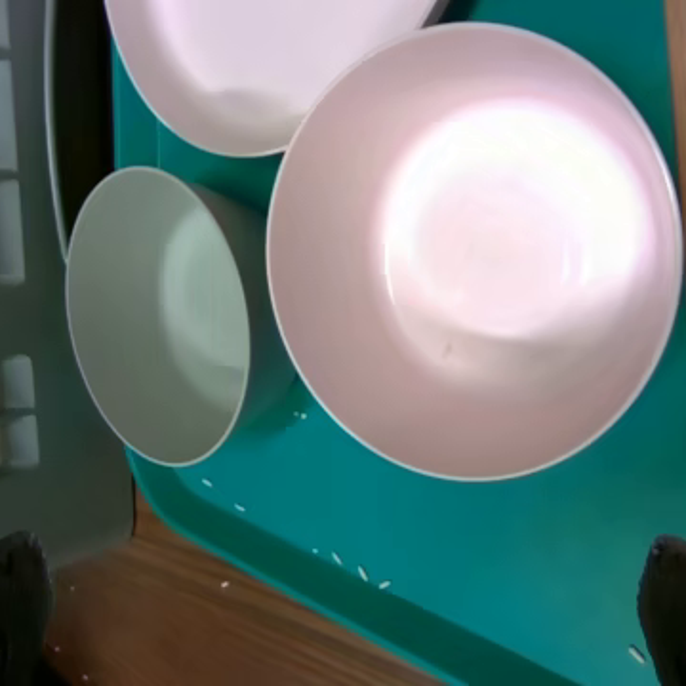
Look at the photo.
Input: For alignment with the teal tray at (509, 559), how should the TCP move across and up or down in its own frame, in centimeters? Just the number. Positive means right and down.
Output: (+5.9, +9.2)
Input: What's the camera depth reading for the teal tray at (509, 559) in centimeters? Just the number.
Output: 22.0
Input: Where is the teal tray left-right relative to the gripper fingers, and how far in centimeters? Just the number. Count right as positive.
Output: +5.9
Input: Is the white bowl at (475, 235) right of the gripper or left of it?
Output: right
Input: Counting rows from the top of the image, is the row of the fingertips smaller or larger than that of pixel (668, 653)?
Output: smaller
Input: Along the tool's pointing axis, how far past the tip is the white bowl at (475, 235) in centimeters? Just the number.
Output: 12.9
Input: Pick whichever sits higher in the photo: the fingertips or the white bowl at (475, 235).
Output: the white bowl at (475, 235)
